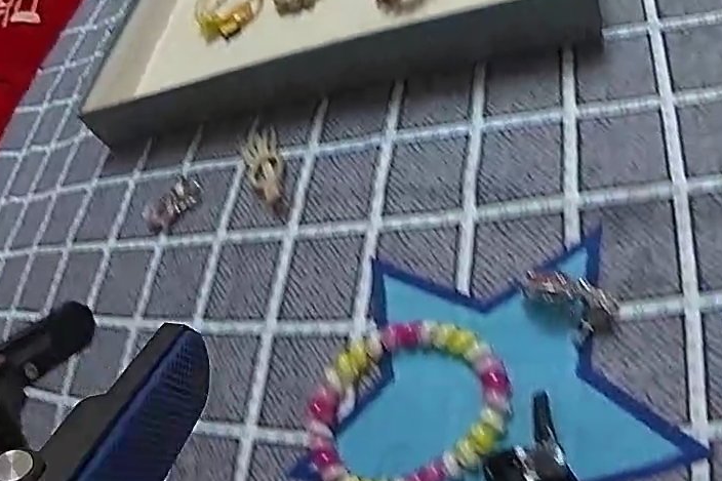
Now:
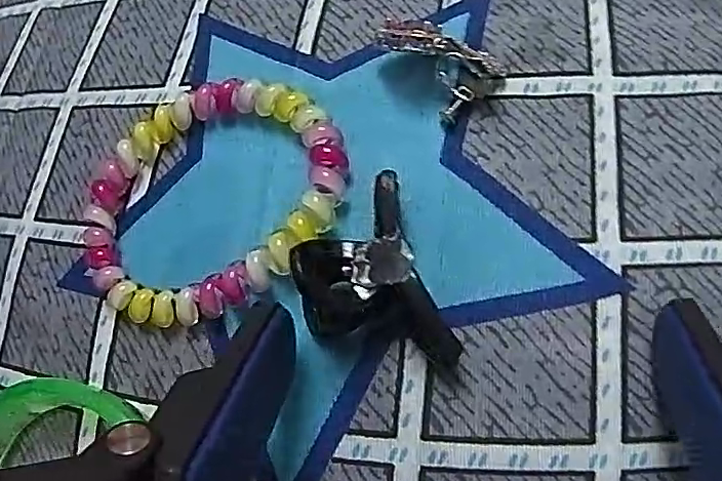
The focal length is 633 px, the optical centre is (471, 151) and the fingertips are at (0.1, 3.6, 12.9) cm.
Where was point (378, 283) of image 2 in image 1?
[542, 475]
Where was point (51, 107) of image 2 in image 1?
[253, 333]
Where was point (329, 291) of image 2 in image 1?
[507, 480]
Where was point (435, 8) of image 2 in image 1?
[560, 249]
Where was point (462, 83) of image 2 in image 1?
[587, 315]
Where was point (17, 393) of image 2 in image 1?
out of view
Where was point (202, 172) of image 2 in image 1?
[395, 391]
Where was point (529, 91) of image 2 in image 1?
[637, 314]
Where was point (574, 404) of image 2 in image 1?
out of view
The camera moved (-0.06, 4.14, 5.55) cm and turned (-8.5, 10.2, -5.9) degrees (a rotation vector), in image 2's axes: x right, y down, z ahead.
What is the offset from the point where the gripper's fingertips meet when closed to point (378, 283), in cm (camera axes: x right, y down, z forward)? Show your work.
Match in image 1: (542, 475)
Lens distortion: too large to triangulate
Depth by eye ≈ 11.8 cm
Right of the camera = (x - centre x) · depth / focal length = (378 - 471) · 11.8 / 633 = -1.7 cm
Down from the camera = (y - centre y) · depth / focal length = (283 - 151) · 11.8 / 633 = 2.5 cm
Offset = (right, down, depth) - fingertips = (-1.7, 2.5, 11.8) - (0.1, 3.6, 12.9) = (-1.8, -1.1, -1.1) cm
Would closing now pinch that exact spot? maybe
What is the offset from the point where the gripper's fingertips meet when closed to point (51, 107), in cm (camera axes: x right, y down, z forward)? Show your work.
Match in image 1: (253, 333)
Lens distortion: too large to triangulate
Depth by eye ≈ 16.8 cm
Right of the camera ≈ -13.3 cm
Down from the camera ≈ -1.4 cm
Offset = (right, down, depth) - fingertips = (-13.3, -1.4, 16.8) - (0.1, 3.6, 12.9) = (-13.4, -5.0, 3.9) cm
Would closing now pinch that exact spot? no
